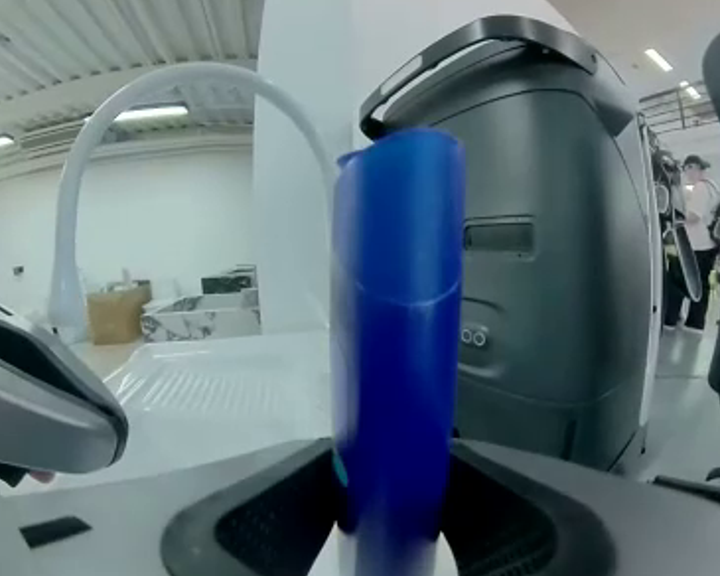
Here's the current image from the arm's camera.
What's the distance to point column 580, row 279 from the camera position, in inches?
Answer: 13.3 inches
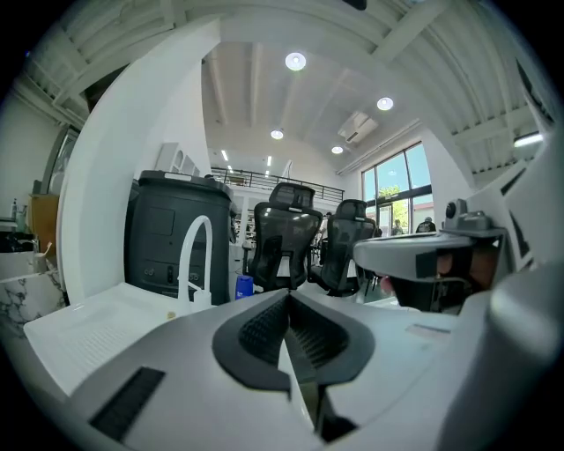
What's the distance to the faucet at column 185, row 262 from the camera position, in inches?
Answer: 7.0 inches
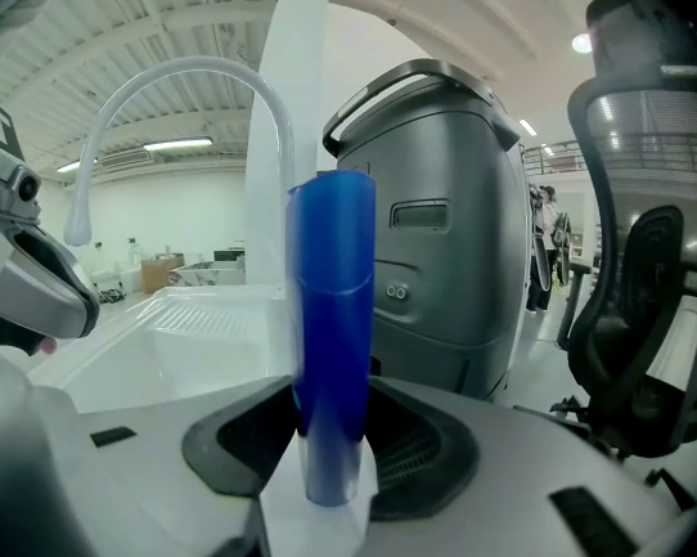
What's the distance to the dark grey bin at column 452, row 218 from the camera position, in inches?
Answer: 12.8 inches
